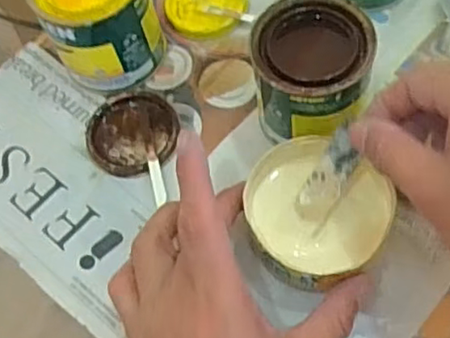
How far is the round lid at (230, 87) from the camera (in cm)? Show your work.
Opposite edges: (197, 83), (256, 83)
Actual size ≈ 4.1 cm
Size in the image = 256 - 197 = 59 px
Focal length ≈ 630 px
Depth = focal length · actual size / size in the image = 630 · 4.1 / 59 = 43.8 cm
